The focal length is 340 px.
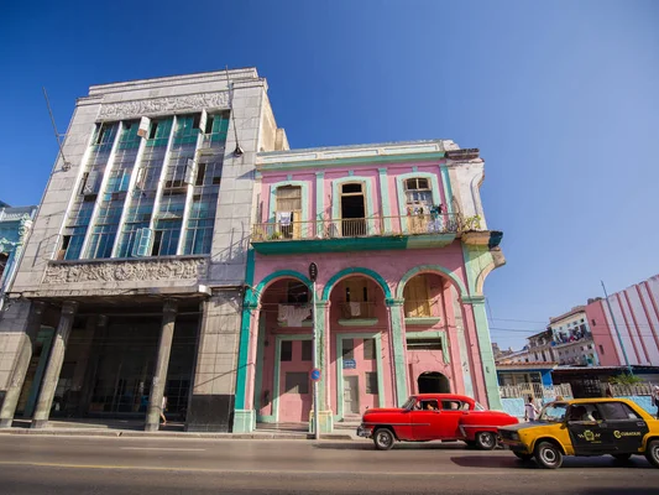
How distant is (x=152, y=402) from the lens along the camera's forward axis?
46.5 ft

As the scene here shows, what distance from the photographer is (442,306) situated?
59.2 feet

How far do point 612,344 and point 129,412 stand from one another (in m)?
54.0

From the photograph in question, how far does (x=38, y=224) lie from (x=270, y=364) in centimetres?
1506

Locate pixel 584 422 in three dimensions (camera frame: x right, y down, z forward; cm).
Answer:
(554, 381, 759)

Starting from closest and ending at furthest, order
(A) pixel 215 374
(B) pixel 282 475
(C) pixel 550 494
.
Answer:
(C) pixel 550 494, (B) pixel 282 475, (A) pixel 215 374

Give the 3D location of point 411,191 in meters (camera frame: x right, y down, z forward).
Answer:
(4.25, -2.95, 17.89)

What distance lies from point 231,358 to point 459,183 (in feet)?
45.6

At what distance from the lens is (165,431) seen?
13741mm

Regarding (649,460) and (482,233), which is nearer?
(649,460)

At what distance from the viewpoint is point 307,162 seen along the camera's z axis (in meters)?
18.5

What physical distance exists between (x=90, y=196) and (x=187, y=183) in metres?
5.96

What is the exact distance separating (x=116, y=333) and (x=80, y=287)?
4.32 meters

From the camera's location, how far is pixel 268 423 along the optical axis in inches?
647

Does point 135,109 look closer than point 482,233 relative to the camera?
No

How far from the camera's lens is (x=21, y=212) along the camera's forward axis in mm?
18978

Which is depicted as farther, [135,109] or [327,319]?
[135,109]

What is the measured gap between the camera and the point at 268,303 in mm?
18134

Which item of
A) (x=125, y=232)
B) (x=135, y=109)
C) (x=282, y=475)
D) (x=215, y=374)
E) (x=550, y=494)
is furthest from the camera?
(x=135, y=109)

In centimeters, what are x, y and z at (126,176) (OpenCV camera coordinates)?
(-1195, -418, 1943)

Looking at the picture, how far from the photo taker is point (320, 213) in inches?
686

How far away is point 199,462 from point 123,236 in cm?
1423

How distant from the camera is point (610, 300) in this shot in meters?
46.6
